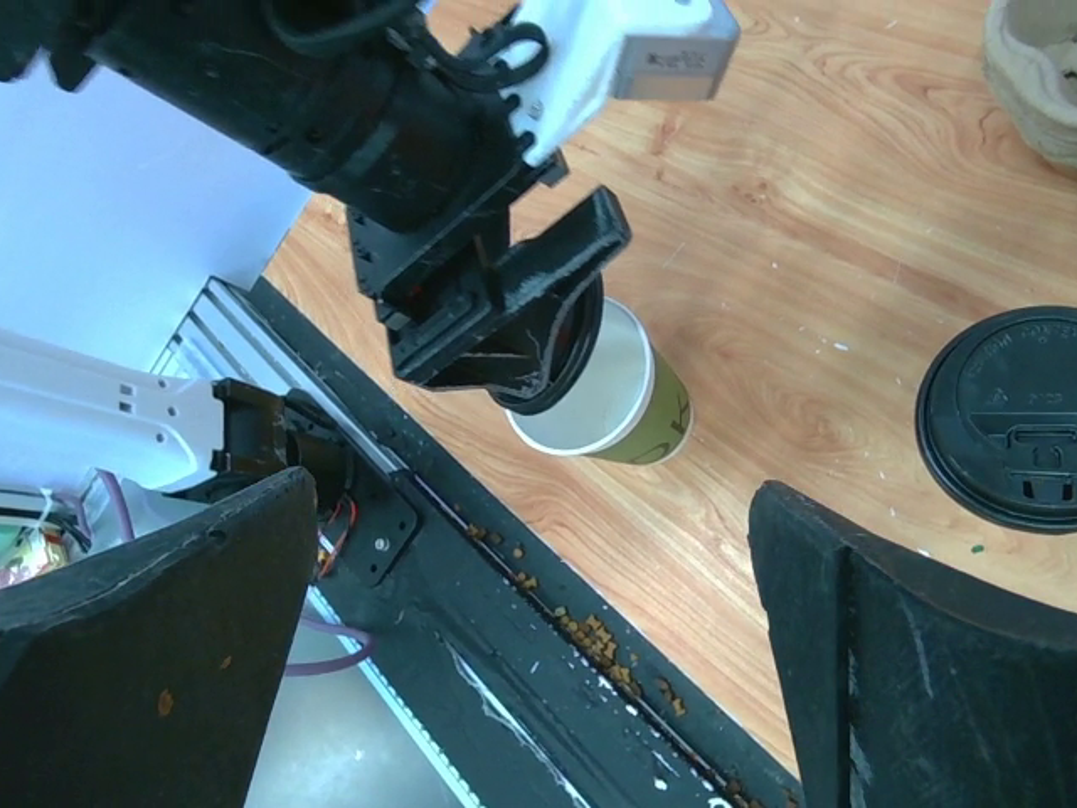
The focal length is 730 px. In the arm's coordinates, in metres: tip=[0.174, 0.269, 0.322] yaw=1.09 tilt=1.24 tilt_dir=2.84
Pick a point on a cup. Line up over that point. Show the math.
Cup: pixel (618, 419)
Going straight down, the gripper lands at: (810, 582)
Gap right in the image ≈ -0.067 m
Gap up in the image ≈ 0.076 m
Image right, in the arm's axes = (cos(yaw), sin(yaw)) = (cos(1.09), sin(1.09)) = (0.462, 0.887)
Image up, in the arm's axes = (-sin(yaw), cos(yaw)) = (-0.887, 0.462)
Move = gap right × image right + gap up × image up = -0.067 × (0.462, 0.887) + 0.076 × (-0.887, 0.462) = (-0.098, -0.024) m
Goal = tip + move = (0.174, 0.269) + (-0.098, -0.024) = (0.076, 0.245) m
Distance to move = √((-0.098)² + (-0.024)²) = 0.101 m
Lined up to begin with (within 0.02 m)? 0.101 ≥ 0.02, so no
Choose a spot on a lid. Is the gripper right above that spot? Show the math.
Lid: pixel (1055, 403)
Going straight down, the gripper lands at: (810, 582)
Gap right in the image ≈ 0.117 m
Gap up in the image ≈ 0.052 m
Image right, in the arm's axes = (cos(yaw), sin(yaw)) = (cos(1.09), sin(1.09)) = (0.462, 0.887)
Image up, in the arm's axes = (-sin(yaw), cos(yaw)) = (-0.887, 0.462)
Move = gap right × image right + gap up × image up = 0.117 × (0.462, 0.887) + 0.052 × (-0.887, 0.462) = (0.008, 0.128) m
Goal = tip + move = (0.174, 0.269) + (0.008, 0.128) = (0.182, 0.397) m
Distance to move = √(0.008² + 0.128²) = 0.128 m
Lined up (within 0.02 m)? 0.128 ≥ 0.02, so no
